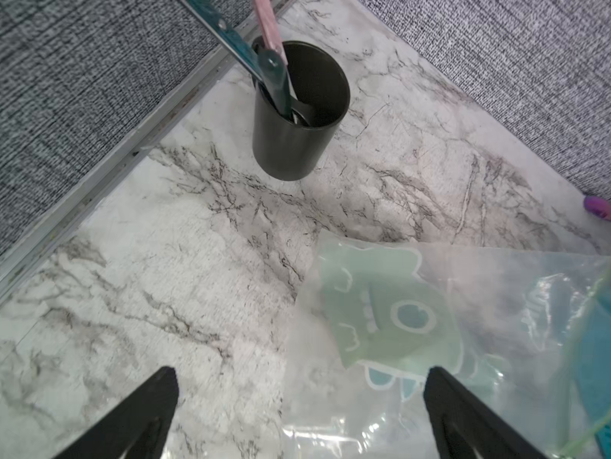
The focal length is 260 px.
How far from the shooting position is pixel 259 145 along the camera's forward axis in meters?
0.263

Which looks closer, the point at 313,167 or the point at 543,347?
the point at 313,167

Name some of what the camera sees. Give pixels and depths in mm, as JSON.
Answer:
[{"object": "pink stick", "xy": [269, 23], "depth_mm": 200}, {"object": "black cup", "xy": [290, 147], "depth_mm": 235}, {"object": "marble table", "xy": [159, 258], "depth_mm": 244}, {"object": "zip-top bag", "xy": [477, 318], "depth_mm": 324}]

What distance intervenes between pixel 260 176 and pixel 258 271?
3.93 inches

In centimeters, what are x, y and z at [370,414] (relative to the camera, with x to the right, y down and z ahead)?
(6.6, 18.0, 26.5)

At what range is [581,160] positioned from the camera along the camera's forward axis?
1.427ft

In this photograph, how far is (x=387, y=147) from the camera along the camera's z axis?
0.352m

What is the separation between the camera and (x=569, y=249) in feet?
1.309

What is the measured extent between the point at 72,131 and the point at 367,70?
36.6 centimetres

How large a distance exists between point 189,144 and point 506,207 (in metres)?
0.437

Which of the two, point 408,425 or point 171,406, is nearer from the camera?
point 171,406

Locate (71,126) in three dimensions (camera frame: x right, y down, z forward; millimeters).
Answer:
(-232, -95, 246)

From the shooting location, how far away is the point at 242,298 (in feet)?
0.844

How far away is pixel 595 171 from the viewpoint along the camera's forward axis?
436 millimetres

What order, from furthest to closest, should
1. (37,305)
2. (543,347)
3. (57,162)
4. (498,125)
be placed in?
1. (498,125)
2. (543,347)
3. (57,162)
4. (37,305)

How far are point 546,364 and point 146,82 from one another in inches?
23.65

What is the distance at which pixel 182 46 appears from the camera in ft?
1.042

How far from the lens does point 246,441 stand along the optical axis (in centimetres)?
23.1
